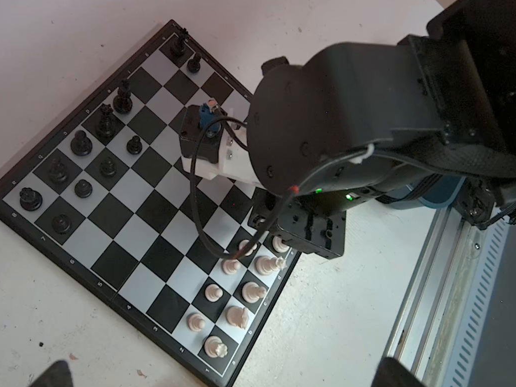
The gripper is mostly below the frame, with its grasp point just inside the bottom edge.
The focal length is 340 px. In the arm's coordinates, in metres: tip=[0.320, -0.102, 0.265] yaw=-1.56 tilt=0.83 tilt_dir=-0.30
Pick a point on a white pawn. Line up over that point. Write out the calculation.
White pawn: at (270, 265)
Going straight down, the gripper lands at: (134, 329)
Offset right in the image ≈ 0.130 m
Offset up in the image ≈ 0.056 m
Image right, in the arm's axes = (cos(yaw), sin(yaw)) = (cos(-1.56), sin(-1.56)) = (0.011, -1.000)
Image up, in the arm's axes = (-sin(yaw), cos(yaw)) = (1.000, 0.011)
Move = offset right * image right + offset up * image up = 0.130 * (0.011, -1.000) + 0.056 * (1.000, 0.011) = (0.057, -0.129) m
Goal = tip + move = (0.320, -0.102) + (0.057, -0.129) = (0.377, -0.231) m
Length of the move = sqrt(0.057^2 + (-0.129)^2) = 0.141 m
Already lined up (within 0.02 m)? 0.141 >= 0.02, so no
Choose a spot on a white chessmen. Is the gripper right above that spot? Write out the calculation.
White chessmen: at (216, 349)
Going straight down, the gripper lands at: (134, 329)
Offset right in the image ≈ 0.072 m
Offset up in the image ≈ -0.016 m
Image right, in the arm's axes = (cos(yaw), sin(yaw)) = (cos(-1.56), sin(-1.56)) = (0.011, -1.000)
Image up, in the arm's axes = (-sin(yaw), cos(yaw)) = (1.000, 0.011)
Move = offset right * image right + offset up * image up = 0.072 * (0.011, -1.000) + (-0.016) * (1.000, 0.011) = (-0.015, -0.072) m
Goal = tip + move = (0.320, -0.102) + (-0.015, -0.072) = (0.305, -0.174) m
Length of the move = sqrt((-0.015)^2 + (-0.072)^2) = 0.074 m
Lined up (within 0.02 m)? 0.074 >= 0.02, so no
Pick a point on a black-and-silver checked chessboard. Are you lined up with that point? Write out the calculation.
Black-and-silver checked chessboard: at (133, 253)
Going straight down, the gripper lands at: (134, 329)
Offset right in the image ≈ -0.005 m
Offset up in the image ≈ 0.065 m
Image right, in the arm's axes = (cos(yaw), sin(yaw)) = (cos(-1.56), sin(-1.56)) = (0.011, -1.000)
Image up, in the arm's axes = (-sin(yaw), cos(yaw)) = (1.000, 0.011)
Move = offset right * image right + offset up * image up = -0.005 * (0.011, -1.000) + 0.065 * (1.000, 0.011) = (0.065, 0.006) m
Goal = tip + move = (0.320, -0.102) + (0.065, 0.006) = (0.385, -0.096) m
Length of the move = sqrt(0.065^2 + 0.006^2) = 0.065 m
Lined up (within 0.02 m)? 0.065 >= 0.02, so no
